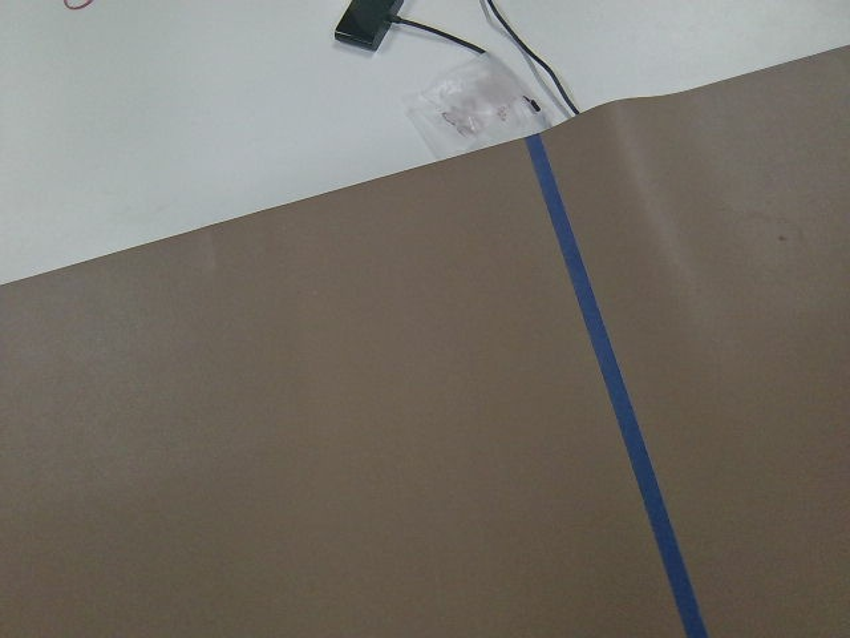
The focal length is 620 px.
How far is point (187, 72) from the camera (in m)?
0.616
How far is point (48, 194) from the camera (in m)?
0.595
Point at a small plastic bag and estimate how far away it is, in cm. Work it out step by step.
Location: (476, 106)
Edges: (423, 138), (523, 86)
Apparent size = sqrt((523 - 423)^2 + (138 - 86)^2) = 113 px
Physical size ≈ 10.1 cm
Depth = focal length * physical size / apparent size = 620 * 10.1 / 113 = 55.4 cm
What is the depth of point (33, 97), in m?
0.639
